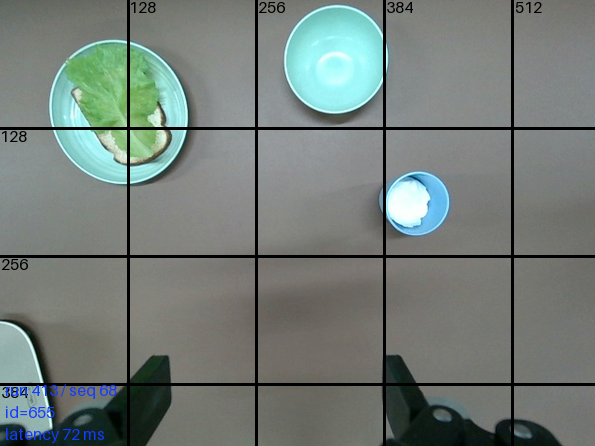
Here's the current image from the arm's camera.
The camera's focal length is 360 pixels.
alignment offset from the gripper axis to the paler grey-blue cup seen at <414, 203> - Right by 17 centimeters, then up by 7 centimeters.
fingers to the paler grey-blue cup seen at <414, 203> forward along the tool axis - 35 centimeters.
